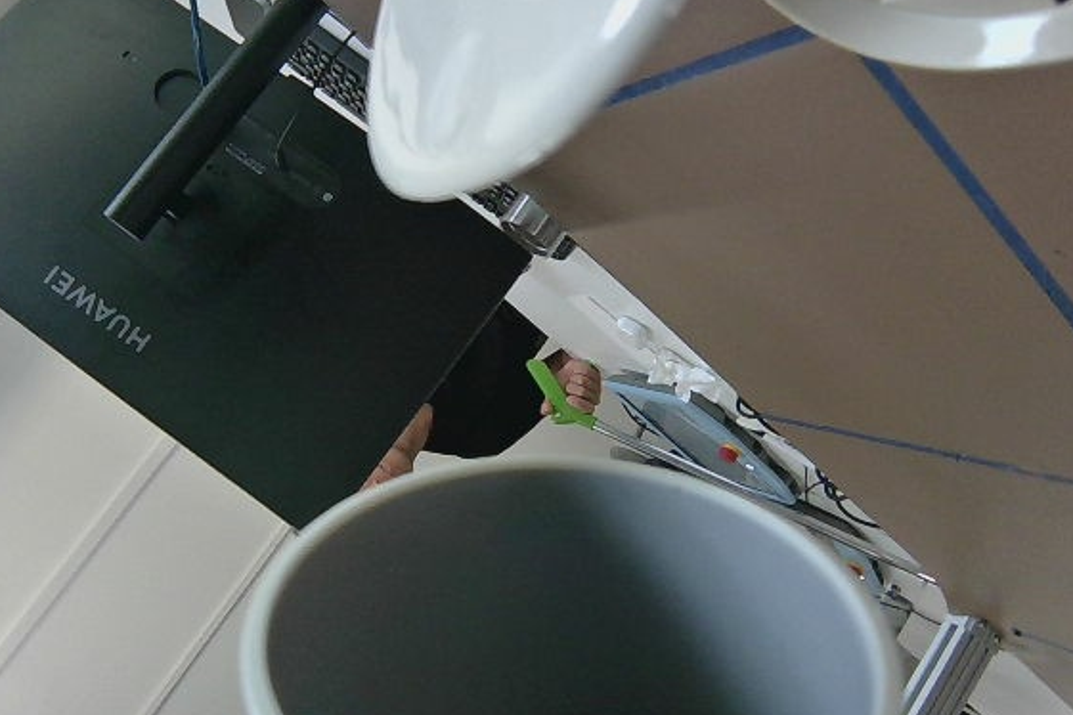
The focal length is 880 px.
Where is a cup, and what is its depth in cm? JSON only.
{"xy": [595, 635], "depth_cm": 15.6}
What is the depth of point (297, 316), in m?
0.768
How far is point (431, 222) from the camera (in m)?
0.796
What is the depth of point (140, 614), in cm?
246.5
